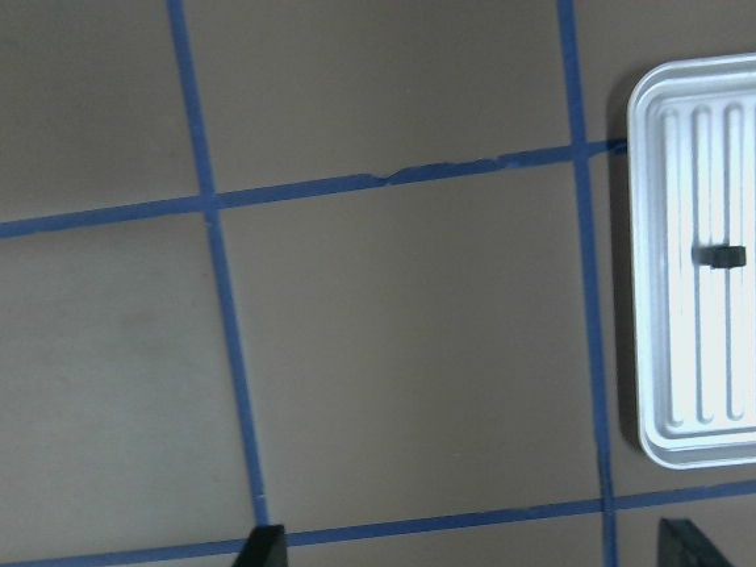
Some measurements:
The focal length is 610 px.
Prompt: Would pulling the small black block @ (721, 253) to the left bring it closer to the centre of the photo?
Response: yes

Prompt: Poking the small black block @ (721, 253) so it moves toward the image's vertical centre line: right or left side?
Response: right

